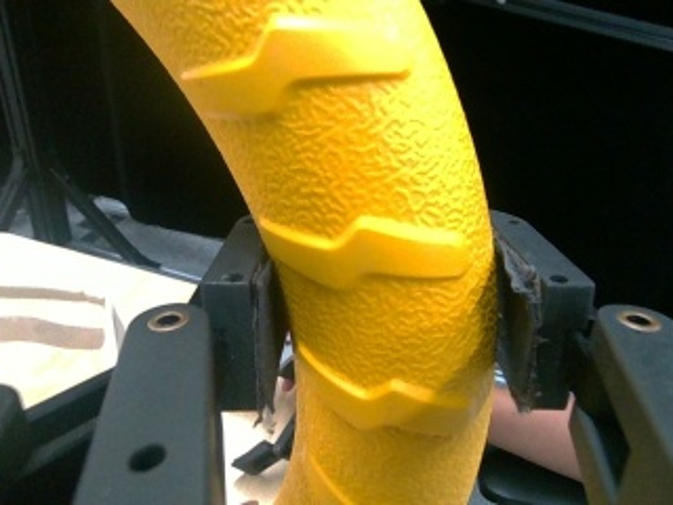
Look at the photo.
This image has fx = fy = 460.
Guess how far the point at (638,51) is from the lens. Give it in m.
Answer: 0.966 meters
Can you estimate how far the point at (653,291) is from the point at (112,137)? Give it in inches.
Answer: 67.3 inches
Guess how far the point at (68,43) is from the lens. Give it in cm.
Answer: 134.4 centimeters
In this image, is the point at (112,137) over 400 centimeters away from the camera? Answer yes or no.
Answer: no
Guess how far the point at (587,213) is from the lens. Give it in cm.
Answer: 119.8 centimeters
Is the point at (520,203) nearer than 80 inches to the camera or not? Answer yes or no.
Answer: yes
